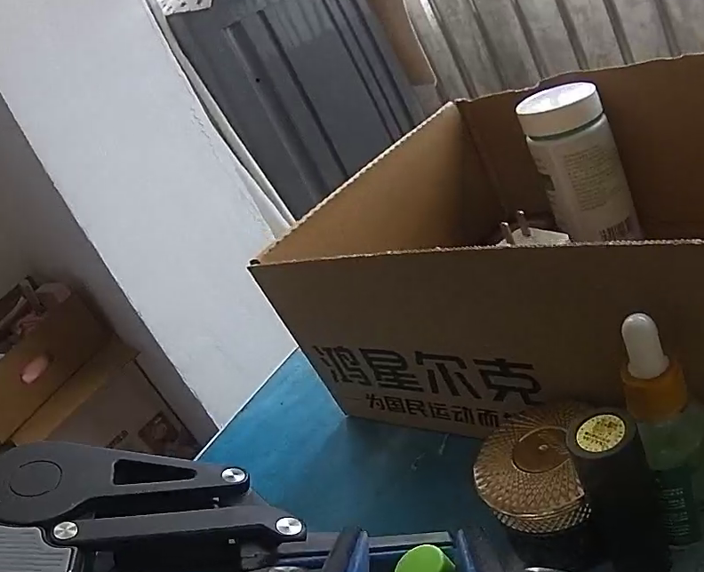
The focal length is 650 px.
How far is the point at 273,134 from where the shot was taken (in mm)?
1225

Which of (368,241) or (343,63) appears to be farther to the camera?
(343,63)

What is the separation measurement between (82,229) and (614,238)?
0.798m

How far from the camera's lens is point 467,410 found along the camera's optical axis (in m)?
0.304

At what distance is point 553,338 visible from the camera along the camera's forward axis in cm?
23.7

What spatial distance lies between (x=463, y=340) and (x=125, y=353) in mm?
965

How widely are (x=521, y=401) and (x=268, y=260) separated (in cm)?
15.7

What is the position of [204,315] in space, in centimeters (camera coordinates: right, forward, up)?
(-24.4, 106.8, -4.5)

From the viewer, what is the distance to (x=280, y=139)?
123.4 cm

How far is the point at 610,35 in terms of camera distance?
1647 mm

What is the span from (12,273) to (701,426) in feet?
4.891

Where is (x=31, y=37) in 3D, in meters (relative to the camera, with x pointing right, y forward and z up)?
(-0.484, 0.860, 0.389)

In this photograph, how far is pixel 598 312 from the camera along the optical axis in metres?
0.213

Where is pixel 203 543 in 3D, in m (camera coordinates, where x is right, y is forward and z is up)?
(-0.041, 0.161, -0.067)

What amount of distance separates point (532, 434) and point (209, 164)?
92.4cm

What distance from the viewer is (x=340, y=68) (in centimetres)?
130.2

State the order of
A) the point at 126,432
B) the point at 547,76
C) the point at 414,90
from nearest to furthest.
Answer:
the point at 126,432, the point at 414,90, the point at 547,76

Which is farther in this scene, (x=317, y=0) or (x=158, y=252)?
(x=317, y=0)

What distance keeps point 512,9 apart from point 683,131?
1654mm

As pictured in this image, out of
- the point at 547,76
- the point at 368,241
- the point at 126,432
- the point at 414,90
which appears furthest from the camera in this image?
the point at 547,76

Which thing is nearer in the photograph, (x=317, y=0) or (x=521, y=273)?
(x=521, y=273)

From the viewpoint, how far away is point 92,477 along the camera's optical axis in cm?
17.6

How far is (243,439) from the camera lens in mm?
425
